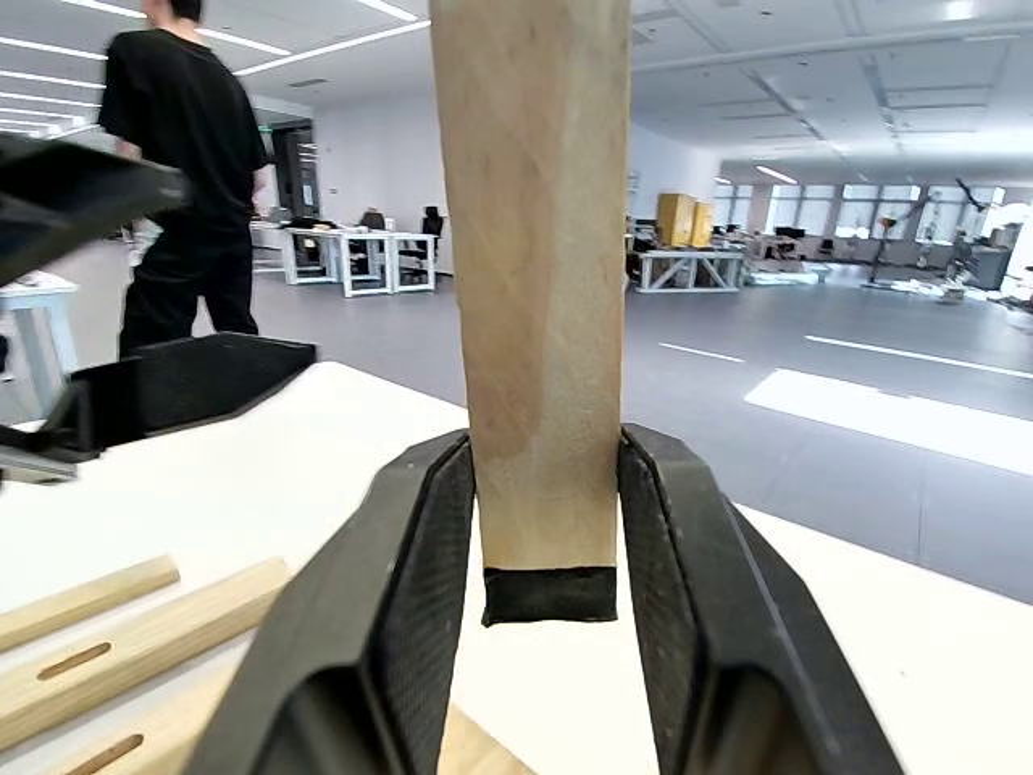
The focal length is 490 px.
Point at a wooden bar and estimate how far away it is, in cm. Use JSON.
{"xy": [52, 690], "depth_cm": 24.0}
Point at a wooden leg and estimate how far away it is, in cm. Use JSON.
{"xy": [533, 71], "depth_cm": 7.9}
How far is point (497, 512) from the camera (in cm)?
9.9
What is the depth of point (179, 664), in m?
0.281
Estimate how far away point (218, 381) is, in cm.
15.8
